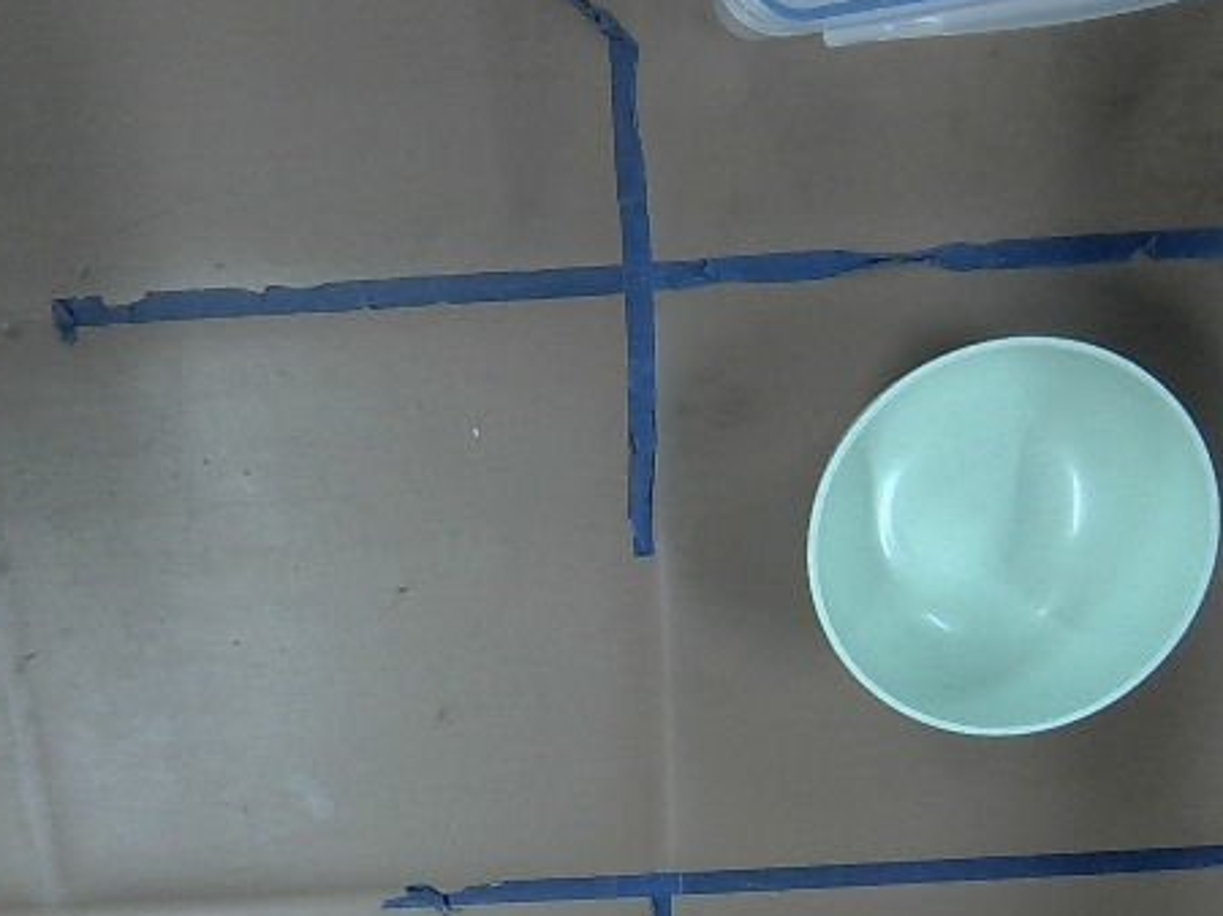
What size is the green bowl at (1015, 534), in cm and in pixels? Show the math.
Real size ≈ 13.5 cm
Edges: (808, 536), (1218, 536)
Size in pixels = 1218 − 808 = 410 px
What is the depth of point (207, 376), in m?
0.452
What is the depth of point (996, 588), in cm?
47.0
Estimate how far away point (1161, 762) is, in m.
0.495
